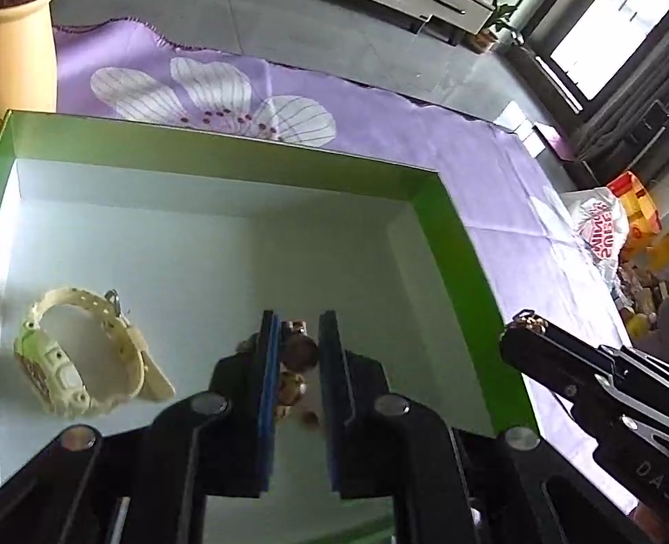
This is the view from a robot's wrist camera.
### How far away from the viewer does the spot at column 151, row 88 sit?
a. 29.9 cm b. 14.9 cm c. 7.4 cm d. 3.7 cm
a. 29.9 cm

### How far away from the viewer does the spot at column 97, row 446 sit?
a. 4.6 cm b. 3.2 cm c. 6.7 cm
c. 6.7 cm

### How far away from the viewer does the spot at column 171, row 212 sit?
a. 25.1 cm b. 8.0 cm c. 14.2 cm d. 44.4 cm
a. 25.1 cm

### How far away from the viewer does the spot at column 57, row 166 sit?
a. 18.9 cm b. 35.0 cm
a. 18.9 cm

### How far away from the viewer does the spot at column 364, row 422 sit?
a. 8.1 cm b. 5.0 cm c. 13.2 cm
a. 8.1 cm

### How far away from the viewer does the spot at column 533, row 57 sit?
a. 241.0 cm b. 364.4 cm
a. 241.0 cm

